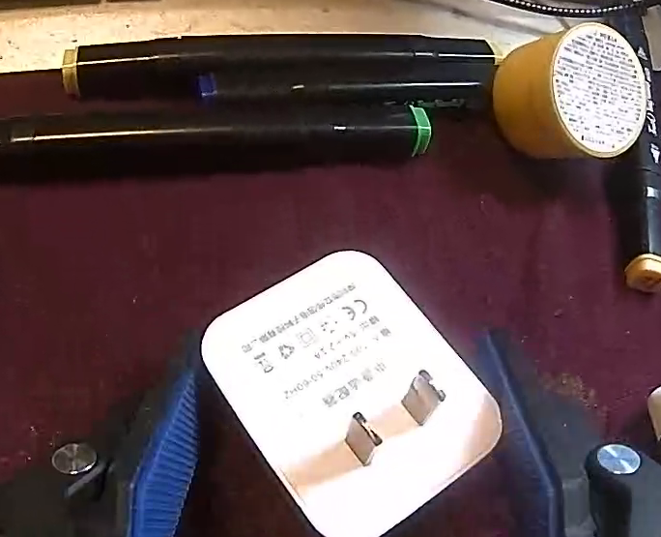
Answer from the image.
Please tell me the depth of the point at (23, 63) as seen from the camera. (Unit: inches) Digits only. 6.4
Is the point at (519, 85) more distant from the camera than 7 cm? yes
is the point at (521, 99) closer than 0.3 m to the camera yes
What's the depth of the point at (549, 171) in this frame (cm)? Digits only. 17.8
